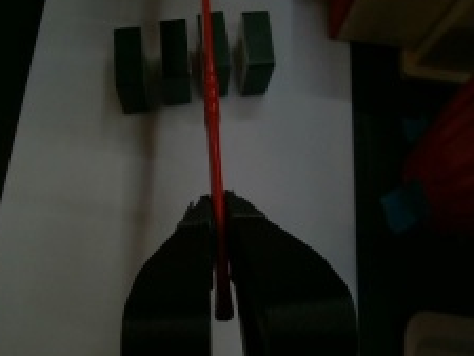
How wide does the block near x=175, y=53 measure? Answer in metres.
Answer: 0.019 metres wide.
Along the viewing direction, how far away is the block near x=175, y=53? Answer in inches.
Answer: 9.8 inches, roughly.
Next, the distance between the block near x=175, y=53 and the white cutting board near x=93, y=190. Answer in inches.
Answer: Looks like 4.0 inches.
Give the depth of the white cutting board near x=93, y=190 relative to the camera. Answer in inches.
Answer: The white cutting board near x=93, y=190 sits about 10.2 inches away.
